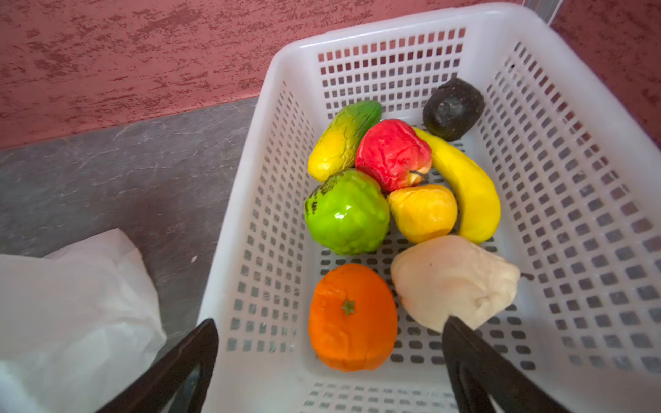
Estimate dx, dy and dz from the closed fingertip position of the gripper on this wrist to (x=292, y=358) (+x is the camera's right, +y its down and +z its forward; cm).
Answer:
(-2.6, 6.9, 9.3)

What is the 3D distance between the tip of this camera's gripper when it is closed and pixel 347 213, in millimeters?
99

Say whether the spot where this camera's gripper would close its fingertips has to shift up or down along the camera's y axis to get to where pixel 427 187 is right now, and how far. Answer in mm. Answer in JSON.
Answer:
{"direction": "up", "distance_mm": 61}

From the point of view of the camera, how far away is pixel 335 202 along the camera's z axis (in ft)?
0.609

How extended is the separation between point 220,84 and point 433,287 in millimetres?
463

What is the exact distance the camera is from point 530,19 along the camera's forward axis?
0.214m

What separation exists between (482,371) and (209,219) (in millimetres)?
310

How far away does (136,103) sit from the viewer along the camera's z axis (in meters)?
0.457

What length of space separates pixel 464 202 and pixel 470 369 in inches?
6.75

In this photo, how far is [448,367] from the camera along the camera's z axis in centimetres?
9.1

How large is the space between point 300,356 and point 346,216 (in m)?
0.117

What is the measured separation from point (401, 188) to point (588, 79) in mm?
147

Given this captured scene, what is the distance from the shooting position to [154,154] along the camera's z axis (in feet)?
1.292

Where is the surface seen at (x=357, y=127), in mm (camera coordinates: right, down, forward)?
(35, -77, 264)

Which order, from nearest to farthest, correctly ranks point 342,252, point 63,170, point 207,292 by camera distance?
point 207,292
point 342,252
point 63,170

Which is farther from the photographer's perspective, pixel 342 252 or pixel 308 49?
pixel 308 49

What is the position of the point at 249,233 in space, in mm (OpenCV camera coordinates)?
(-57, 22, 170)

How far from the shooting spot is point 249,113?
0.401 metres

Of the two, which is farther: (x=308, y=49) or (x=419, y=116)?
(x=419, y=116)

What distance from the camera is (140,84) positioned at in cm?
42.4

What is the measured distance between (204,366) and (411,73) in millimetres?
318

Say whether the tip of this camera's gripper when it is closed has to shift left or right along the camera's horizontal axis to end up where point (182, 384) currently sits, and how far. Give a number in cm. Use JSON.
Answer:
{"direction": "left", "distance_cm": 4.6}

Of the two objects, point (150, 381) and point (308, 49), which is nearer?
point (150, 381)

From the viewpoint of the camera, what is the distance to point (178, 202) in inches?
12.96

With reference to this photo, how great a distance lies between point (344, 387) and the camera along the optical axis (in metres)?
0.180

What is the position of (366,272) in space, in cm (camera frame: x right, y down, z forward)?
(3.1, 5.3, 18.0)

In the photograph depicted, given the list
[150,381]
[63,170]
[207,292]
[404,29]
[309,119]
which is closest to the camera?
[150,381]
